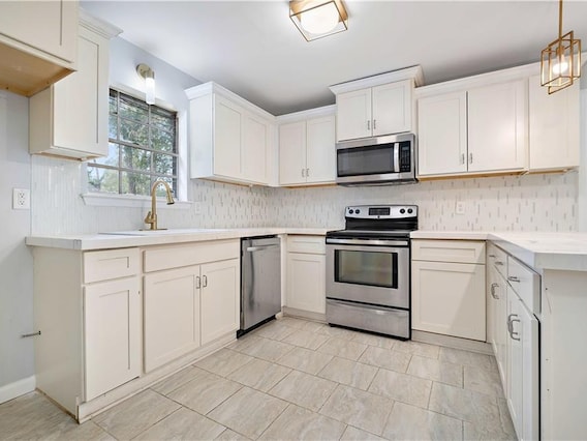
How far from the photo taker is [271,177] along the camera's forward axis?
3.66 m

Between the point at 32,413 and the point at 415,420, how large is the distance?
2.02 m

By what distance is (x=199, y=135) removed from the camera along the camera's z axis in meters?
2.84

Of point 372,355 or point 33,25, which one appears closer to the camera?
point 33,25

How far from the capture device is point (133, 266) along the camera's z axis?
1712 mm

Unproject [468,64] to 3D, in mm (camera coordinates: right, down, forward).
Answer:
(1601, -1428, 2854)

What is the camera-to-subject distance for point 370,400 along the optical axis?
1.76 m

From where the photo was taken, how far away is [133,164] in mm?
2459

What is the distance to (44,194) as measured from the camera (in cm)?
183

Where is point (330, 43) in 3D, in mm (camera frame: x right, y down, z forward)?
(293, -1432, 2477)

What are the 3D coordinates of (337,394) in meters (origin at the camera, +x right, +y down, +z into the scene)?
(0.26, 1.03, 1.81)

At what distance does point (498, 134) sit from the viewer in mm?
2689

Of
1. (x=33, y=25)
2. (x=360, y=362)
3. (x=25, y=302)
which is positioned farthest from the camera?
(x=360, y=362)

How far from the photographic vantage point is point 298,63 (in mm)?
2785

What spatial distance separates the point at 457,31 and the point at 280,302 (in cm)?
281

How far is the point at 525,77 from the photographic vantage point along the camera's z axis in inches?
102

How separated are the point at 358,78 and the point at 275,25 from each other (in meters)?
1.15

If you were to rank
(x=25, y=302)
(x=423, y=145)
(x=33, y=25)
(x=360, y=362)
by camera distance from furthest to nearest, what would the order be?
(x=423, y=145), (x=360, y=362), (x=25, y=302), (x=33, y=25)

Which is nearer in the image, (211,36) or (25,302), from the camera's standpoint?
(25,302)

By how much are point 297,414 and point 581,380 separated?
3.99 ft

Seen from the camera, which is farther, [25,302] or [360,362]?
[360,362]

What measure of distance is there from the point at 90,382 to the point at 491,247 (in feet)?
8.72

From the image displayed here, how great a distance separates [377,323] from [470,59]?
8.16 feet
